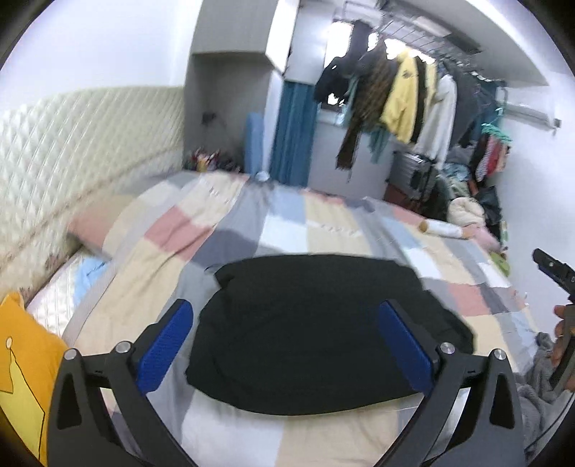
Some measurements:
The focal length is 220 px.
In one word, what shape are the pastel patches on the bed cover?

Rectangular

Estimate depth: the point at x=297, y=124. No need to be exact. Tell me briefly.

The depth is 7 feet.

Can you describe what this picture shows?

A gripper's view of a bedroom, with a black piece of fabric spread on a bed with a pastel patchwork cover and clothes hanging in the background.

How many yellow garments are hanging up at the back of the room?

One

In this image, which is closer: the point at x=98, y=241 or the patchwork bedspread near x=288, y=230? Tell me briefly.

The point at x=98, y=241 is nearer.

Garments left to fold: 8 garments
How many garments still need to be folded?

There are 8 garments left to fold.

